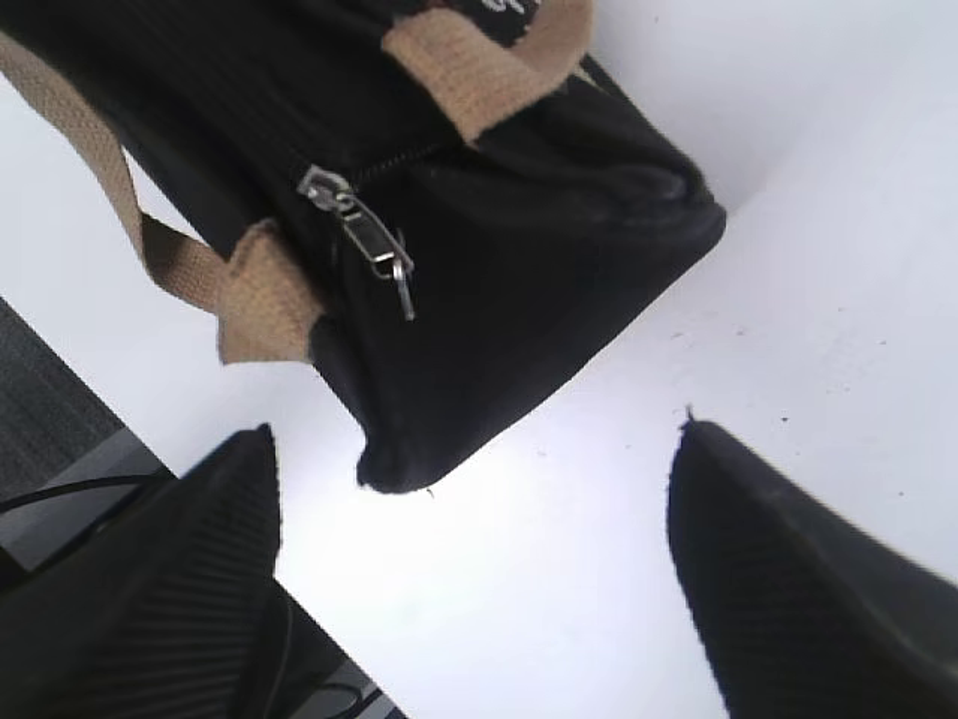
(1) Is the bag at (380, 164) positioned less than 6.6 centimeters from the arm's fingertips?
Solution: no
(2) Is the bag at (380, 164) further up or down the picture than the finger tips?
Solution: up
